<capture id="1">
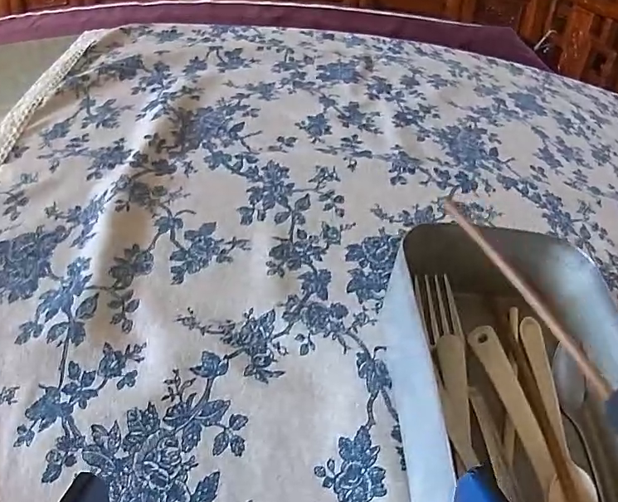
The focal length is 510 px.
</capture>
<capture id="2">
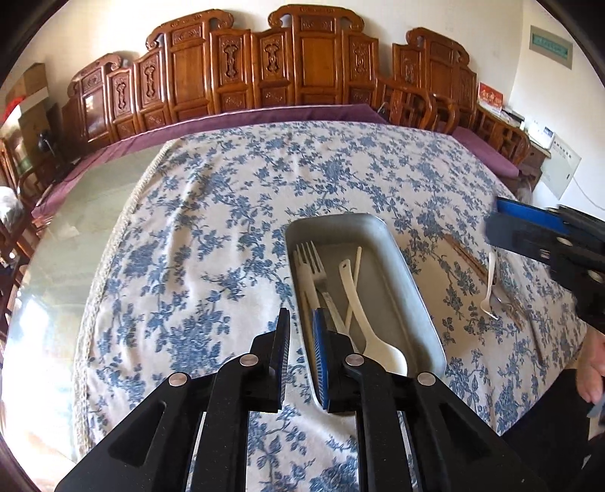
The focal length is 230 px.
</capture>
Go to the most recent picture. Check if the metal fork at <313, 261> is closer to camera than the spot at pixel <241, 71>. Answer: yes
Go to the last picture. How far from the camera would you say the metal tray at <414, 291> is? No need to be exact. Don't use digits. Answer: twenty-one centimetres
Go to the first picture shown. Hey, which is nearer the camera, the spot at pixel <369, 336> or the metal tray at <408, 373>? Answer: the metal tray at <408, 373>
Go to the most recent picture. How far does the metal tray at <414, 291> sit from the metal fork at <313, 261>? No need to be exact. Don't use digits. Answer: thirteen centimetres
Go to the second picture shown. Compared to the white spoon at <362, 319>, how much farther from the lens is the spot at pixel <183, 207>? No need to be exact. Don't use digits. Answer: thirteen centimetres
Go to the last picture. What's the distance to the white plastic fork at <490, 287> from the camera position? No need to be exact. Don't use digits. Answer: twenty-seven centimetres
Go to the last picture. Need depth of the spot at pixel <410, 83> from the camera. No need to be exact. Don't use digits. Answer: one hundred one centimetres
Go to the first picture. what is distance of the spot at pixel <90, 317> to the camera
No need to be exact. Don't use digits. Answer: twenty-six centimetres
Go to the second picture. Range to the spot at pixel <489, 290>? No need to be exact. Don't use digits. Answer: twenty-seven centimetres
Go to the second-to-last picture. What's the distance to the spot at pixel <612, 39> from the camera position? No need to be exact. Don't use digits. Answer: eighty-six centimetres
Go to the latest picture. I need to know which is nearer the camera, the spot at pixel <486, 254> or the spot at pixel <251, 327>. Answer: the spot at pixel <251, 327>
